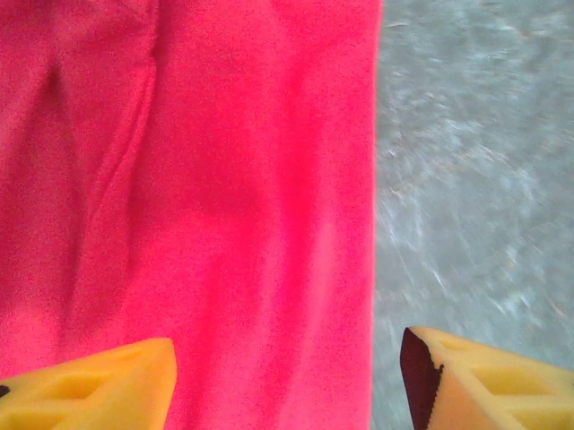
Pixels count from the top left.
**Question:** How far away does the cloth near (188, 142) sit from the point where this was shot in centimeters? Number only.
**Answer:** 12.0

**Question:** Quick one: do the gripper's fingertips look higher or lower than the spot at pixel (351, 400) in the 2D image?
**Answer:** higher

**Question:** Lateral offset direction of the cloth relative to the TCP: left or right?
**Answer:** left

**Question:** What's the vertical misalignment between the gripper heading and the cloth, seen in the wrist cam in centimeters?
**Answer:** up: 4.2

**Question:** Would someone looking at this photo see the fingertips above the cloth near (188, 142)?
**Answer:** no

